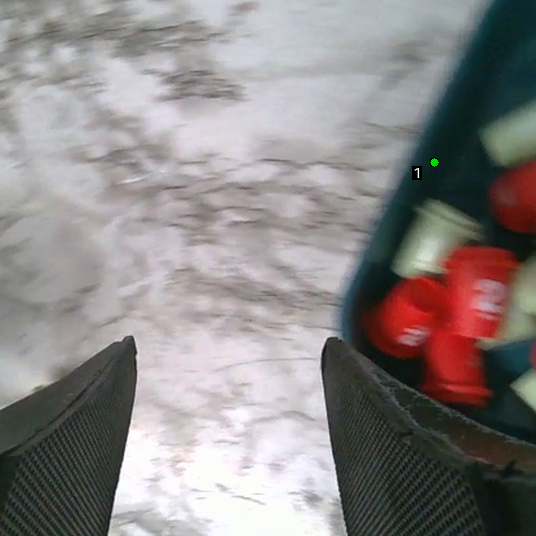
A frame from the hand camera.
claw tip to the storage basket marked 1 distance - 0.191 m.
